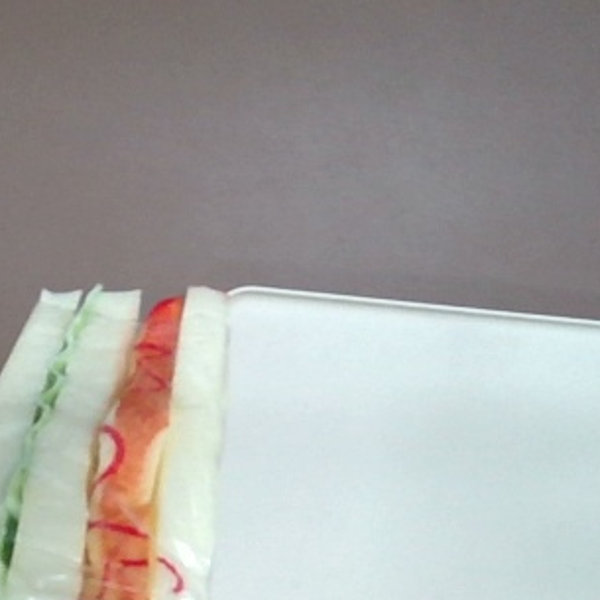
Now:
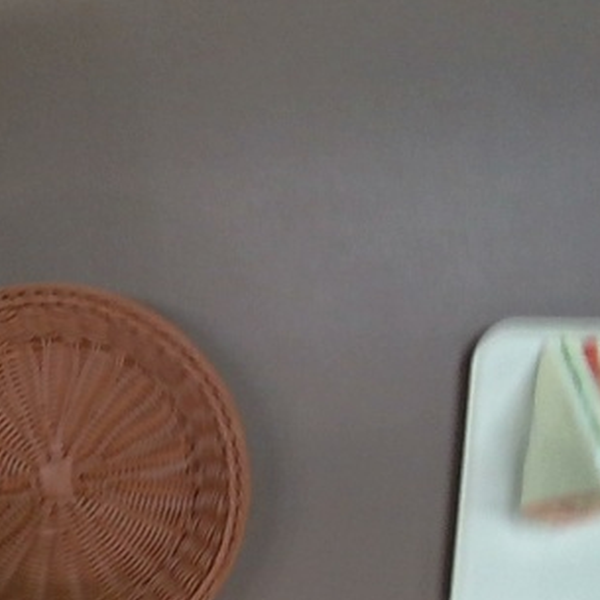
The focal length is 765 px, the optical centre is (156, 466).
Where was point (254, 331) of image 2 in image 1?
out of view
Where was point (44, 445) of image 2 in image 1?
out of view
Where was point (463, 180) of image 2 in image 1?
[199, 119]
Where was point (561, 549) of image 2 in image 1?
[296, 542]
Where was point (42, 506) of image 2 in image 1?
out of view
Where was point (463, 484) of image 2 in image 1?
hidden
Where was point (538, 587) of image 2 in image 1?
[269, 581]
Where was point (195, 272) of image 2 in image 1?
out of view
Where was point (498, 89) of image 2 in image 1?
[242, 16]
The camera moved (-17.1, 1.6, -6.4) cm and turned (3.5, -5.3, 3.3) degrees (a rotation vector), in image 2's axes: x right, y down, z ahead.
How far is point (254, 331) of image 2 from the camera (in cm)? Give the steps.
Match in image 1: out of view, so can't triangulate
Estimated depth ≈ 60.0 cm
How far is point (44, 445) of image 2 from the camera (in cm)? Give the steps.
Match in image 1: out of view, so can't triangulate
Estimated depth ≈ 59.9 cm
